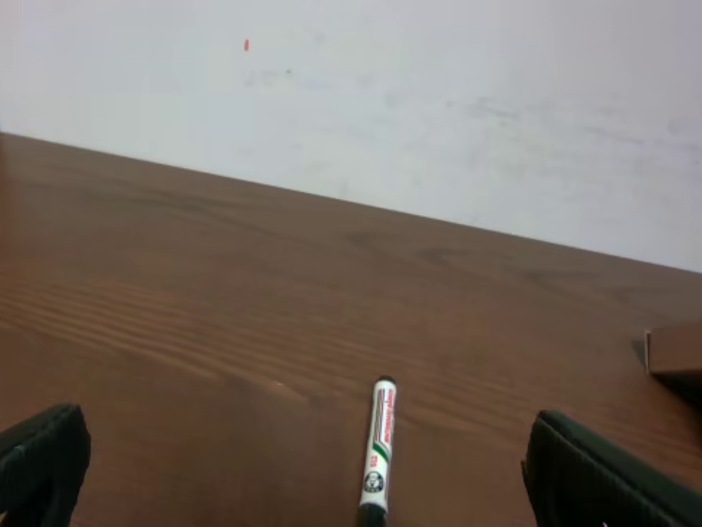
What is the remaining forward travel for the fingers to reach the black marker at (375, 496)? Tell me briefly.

Something like 10.2 cm.

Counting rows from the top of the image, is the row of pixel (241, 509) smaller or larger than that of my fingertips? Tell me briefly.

The row number is larger for pixel (241, 509).

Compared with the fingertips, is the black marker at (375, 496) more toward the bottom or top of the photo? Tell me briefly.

The black marker at (375, 496) is nearer the bottom of the photo than the fingertips.

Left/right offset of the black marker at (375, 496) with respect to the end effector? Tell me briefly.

3.8 cm right or so.

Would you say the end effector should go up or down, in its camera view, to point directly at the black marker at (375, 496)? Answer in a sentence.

I'd say down.

